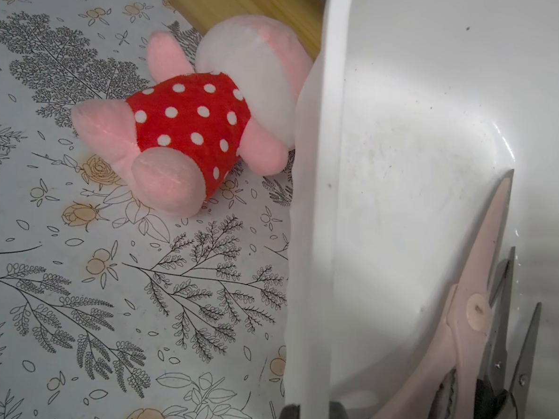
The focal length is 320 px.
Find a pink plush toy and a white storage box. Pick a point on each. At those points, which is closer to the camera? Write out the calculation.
Pink plush toy: pixel (171, 138), depth ≈ 19.6 cm
White storage box: pixel (482, 71), depth ≈ 15.3 cm
Compare the depths: 15.3 < 19.6
Answer: white storage box
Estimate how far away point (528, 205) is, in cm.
17.4
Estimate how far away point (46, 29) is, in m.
0.263
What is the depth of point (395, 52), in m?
0.144
